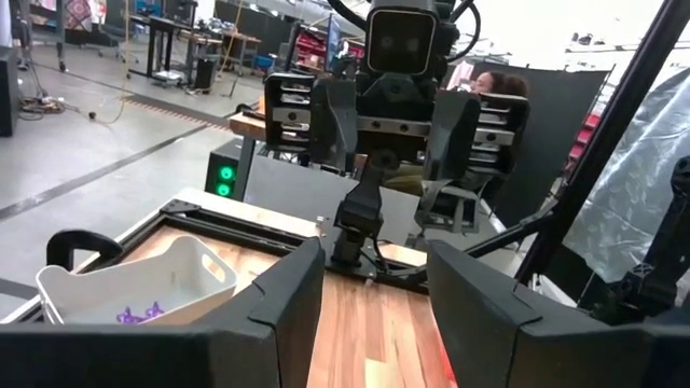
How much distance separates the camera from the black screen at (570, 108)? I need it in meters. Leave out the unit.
3.11
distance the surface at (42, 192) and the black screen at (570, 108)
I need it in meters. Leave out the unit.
4.11
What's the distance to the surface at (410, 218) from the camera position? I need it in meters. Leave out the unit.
1.69
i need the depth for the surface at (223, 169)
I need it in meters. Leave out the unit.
2.17
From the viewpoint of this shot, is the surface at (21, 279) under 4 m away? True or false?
true
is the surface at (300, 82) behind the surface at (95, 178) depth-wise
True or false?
false
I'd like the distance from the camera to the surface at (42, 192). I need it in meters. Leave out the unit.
2.17
